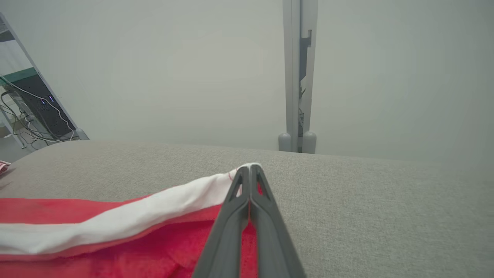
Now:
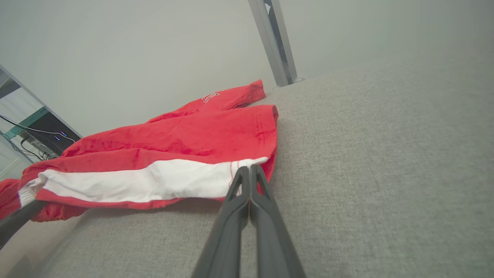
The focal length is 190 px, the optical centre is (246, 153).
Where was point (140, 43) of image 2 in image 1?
[160, 46]
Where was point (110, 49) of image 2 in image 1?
[125, 41]
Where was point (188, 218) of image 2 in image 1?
out of view
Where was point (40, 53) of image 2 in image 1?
[50, 20]
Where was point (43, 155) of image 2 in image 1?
[21, 114]
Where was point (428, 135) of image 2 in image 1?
out of view
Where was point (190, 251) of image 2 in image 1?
out of view
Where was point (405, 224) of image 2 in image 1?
out of view
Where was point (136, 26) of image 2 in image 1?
[161, 29]
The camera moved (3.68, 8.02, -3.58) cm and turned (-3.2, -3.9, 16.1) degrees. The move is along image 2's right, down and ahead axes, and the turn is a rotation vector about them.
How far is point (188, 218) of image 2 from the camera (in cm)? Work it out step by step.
Match in image 1: out of view, so can't triangulate
Depth ≈ 16.2 cm
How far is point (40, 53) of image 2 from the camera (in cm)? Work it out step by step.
Match in image 1: (50, 20)
Lens distortion: too large to triangulate
Depth ≈ 64.1 cm
